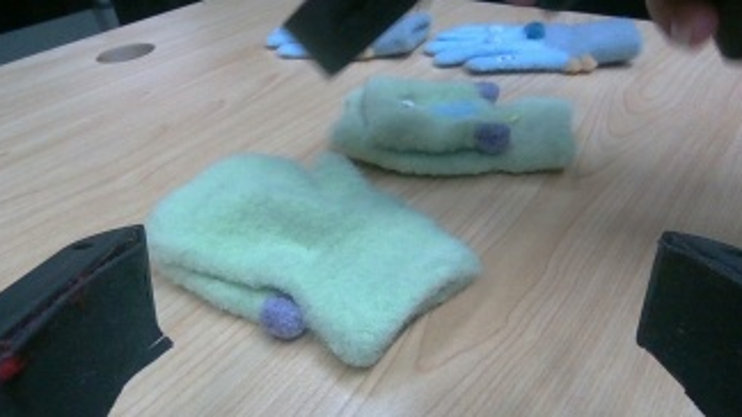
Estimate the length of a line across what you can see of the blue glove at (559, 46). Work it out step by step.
True size ~ 13.4 cm
Edge pixels: (429, 53), (639, 43)
Apparent size = sqrt((639 - 429)**2 + (53 - 43)**2) = 210 px
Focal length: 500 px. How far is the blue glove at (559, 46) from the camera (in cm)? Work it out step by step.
Depth = focal length * true size / apparent size = 500 * 13.4 / 210 = 31.9 cm
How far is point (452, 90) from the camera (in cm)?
25.7
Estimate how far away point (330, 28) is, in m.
0.152
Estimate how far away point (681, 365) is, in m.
0.079
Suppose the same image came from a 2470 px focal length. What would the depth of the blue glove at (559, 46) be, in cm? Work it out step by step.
Depth = focal length * true size / apparent size = 2470 * 13.4 / 210 = 157.6 cm
